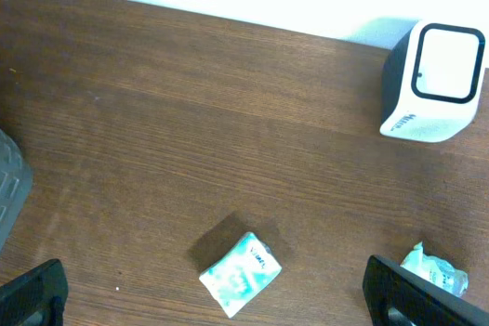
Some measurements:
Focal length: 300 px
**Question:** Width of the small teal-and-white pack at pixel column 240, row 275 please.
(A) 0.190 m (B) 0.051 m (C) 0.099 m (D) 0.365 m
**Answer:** B

